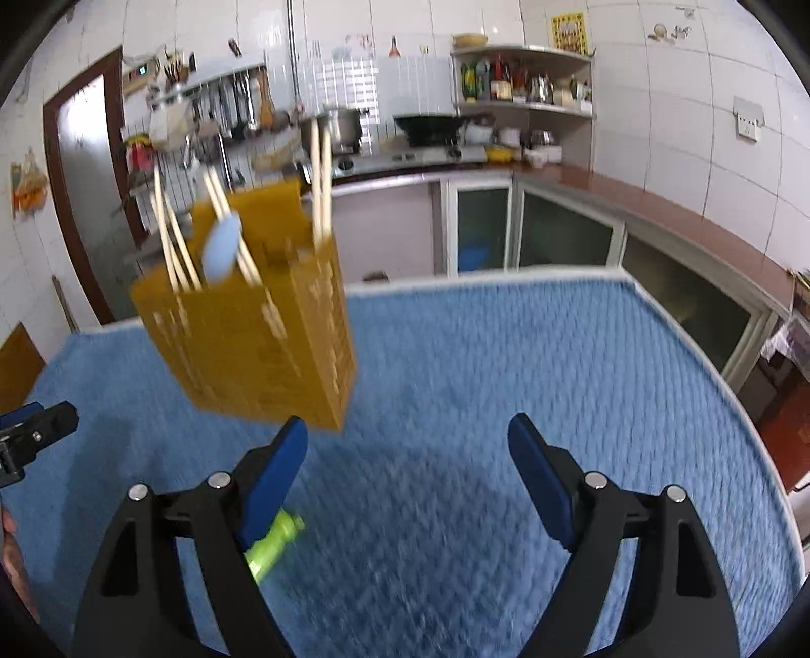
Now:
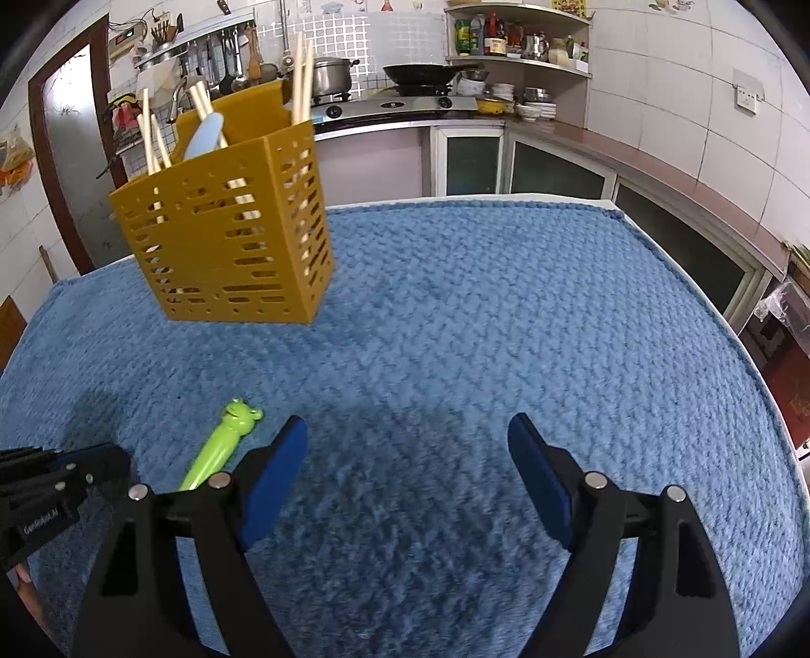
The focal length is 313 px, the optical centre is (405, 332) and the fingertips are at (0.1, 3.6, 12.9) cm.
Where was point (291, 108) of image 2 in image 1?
[312, 216]
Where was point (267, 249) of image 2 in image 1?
[297, 368]
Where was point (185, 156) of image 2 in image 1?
[203, 258]
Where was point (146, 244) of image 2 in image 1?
[170, 344]
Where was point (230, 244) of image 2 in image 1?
[258, 359]
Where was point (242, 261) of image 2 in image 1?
[271, 374]
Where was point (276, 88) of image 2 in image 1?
[294, 184]
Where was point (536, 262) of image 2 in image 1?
[551, 357]
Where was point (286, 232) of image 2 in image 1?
[316, 356]
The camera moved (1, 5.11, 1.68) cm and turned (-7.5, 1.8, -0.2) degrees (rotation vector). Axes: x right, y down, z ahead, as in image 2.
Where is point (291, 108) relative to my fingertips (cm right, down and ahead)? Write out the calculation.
In image 1: (312, 216)
Lens distortion: too large to triangulate
Estimated depth ≈ 16.8 cm
Right of the camera ≈ -8.1 cm
Down from the camera ≈ -15.9 cm
Offset = (right, down, depth) − fingertips = (-8.1, -15.9, 16.8) − (0.1, 3.6, 12.9) = (-8.2, -19.5, 3.9) cm
Between the fingers? no
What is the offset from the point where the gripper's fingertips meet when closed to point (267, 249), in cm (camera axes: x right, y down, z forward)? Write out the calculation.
In image 1: (297, 368)
Lens distortion: too large to triangulate
Estimated depth ≈ 17.1 cm
Right of the camera ≈ -8.4 cm
Down from the camera ≈ -5.0 cm
Offset = (right, down, depth) − fingertips = (-8.4, -5.0, 17.1) − (0.1, 3.6, 12.9) = (-8.5, -8.6, 4.2) cm
Between the fingers? no
